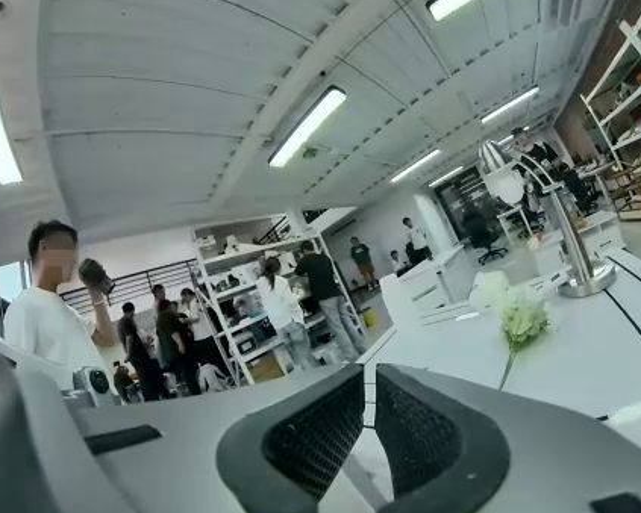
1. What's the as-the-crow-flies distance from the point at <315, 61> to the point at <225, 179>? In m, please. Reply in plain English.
The real-world distance between the point at <315, 61> and the point at <225, 179> is approximately 1.95m.
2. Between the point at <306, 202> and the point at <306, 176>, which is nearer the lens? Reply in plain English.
Comparing the point at <306, 176> with the point at <306, 202>, the nearer to the camera is the point at <306, 176>.
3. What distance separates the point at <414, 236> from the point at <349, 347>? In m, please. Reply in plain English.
Measured point to point, the point at <414, 236> and the point at <349, 347> are 2.89m apart.
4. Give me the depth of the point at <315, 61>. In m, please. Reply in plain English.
The range from the camera to the point at <315, 61> is 1.64m.
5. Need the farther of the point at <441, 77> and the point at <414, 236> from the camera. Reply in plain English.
Measured from the camera, the farther of the point at <441, 77> and the point at <414, 236> is the point at <414, 236>.
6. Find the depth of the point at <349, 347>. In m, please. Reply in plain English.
The point at <349, 347> lies at roughly 2.95m from the camera.
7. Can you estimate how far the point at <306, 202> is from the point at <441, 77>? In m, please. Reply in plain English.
The point at <441, 77> and the point at <306, 202> sit about 3.35m from each other.
